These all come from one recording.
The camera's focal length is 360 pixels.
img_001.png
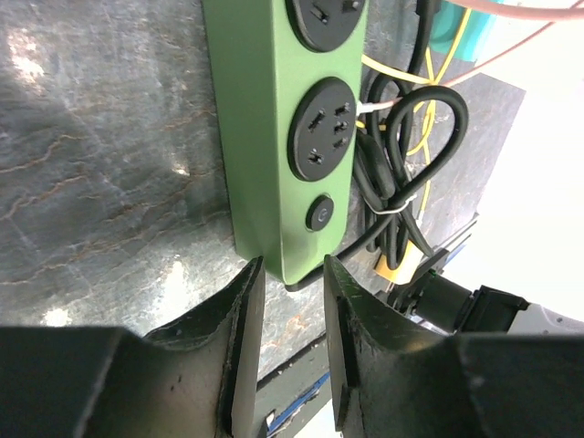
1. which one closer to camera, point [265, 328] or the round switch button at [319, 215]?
round switch button at [319, 215]
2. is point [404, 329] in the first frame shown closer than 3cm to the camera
no
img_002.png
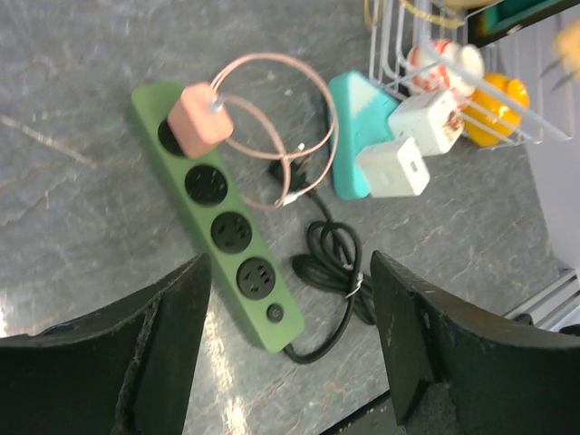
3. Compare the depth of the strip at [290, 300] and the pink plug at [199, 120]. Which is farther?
strip
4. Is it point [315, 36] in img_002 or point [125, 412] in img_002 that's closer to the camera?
point [125, 412] in img_002
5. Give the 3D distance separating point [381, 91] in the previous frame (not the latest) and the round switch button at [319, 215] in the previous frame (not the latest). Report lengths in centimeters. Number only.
8.5
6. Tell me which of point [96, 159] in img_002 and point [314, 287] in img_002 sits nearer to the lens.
point [96, 159] in img_002
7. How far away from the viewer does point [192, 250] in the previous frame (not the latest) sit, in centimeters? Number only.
14.1
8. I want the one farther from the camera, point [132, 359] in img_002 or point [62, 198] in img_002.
point [62, 198] in img_002
